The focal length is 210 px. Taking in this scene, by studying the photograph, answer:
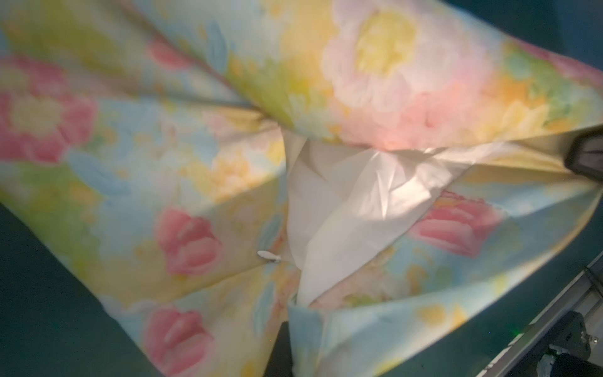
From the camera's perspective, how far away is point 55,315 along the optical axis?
0.437 feet

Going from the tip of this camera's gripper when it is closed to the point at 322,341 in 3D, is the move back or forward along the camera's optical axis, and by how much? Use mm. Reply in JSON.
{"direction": "back", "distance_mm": 19}

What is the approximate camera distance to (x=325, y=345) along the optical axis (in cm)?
7.5

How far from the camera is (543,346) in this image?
0.28m

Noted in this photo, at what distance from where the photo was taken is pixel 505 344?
25.9 cm

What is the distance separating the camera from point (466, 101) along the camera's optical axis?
0.220 ft

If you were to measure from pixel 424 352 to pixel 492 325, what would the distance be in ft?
0.35

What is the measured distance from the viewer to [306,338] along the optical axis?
7.6 centimetres

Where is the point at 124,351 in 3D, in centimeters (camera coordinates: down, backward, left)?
(10.1, -14.5, 12.0)

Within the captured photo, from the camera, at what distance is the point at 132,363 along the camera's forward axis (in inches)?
5.75

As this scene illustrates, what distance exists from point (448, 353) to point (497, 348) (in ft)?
0.27

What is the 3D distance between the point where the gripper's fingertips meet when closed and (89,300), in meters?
0.14

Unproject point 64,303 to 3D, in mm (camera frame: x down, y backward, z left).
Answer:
(65, -134, 150)

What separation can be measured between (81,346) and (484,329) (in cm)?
38.4

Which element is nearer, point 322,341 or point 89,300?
point 322,341

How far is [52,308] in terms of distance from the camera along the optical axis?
13.3 centimetres

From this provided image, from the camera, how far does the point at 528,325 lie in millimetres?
272

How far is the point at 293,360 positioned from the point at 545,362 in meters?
0.41

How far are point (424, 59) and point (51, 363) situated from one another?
9.74 inches

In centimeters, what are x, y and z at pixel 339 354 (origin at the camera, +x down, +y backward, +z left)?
(5.3, -7.5, -1.5)

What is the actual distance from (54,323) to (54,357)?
2.0 cm
